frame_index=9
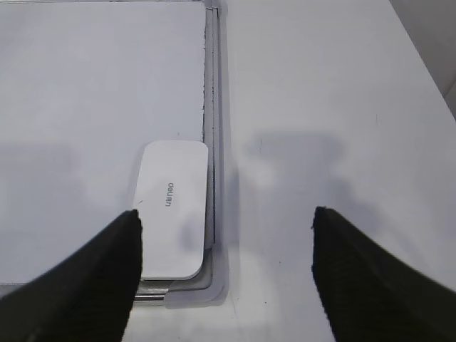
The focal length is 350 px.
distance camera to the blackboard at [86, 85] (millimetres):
422
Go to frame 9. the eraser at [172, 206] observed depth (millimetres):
287
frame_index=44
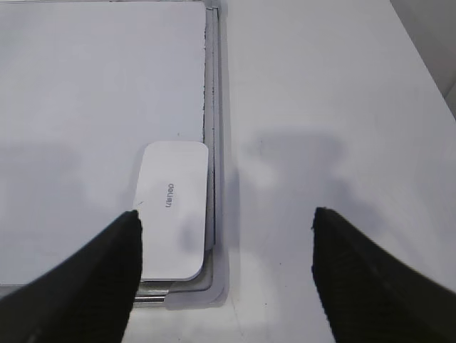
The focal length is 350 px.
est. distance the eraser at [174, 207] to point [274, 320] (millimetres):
119
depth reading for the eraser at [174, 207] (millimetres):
287
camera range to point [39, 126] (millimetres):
381
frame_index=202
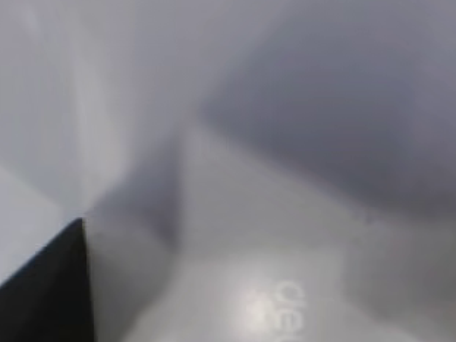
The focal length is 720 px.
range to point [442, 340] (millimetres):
105
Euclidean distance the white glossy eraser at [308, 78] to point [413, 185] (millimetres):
21
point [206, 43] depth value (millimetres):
94
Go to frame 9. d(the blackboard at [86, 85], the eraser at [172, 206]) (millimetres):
224
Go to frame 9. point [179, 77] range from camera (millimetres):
431
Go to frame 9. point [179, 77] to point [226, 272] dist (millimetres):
245
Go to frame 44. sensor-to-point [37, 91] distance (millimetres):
415
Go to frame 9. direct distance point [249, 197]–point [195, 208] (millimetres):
72
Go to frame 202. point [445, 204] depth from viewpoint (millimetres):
97
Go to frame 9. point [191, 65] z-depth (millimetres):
446
